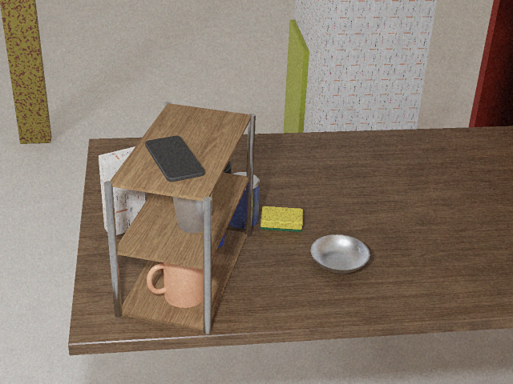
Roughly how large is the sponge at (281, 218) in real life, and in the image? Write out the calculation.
Real size ~ 9.1 cm
Edge pixels: (261, 217), (302, 220)
Apparent size = sqrt((302 - 261)**2 + (220 - 217)**2) = 41 px
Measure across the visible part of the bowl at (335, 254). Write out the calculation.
Real size ~ 12.0 cm
Edge pixels: (312, 254), (369, 254)
Apparent size = 369 - 312 = 57 px
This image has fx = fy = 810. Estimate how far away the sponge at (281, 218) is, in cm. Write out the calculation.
Distance = focal length * real size / apparent size = 810 * 9.1 / 41 = 179.8 cm
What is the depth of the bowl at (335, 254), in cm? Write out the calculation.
Distance = focal length * real size / apparent size = 810 * 12.0 / 57 = 170.5 cm
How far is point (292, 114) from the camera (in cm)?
299.9
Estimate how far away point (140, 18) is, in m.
4.673
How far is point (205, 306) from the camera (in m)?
1.480
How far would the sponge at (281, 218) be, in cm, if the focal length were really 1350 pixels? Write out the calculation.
Distance = focal length * real size / apparent size = 1350 * 9.1 / 41 = 299.6 cm
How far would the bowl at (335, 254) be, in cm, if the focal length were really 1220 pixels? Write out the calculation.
Distance = focal length * real size / apparent size = 1220 * 12.0 / 57 = 256.8 cm
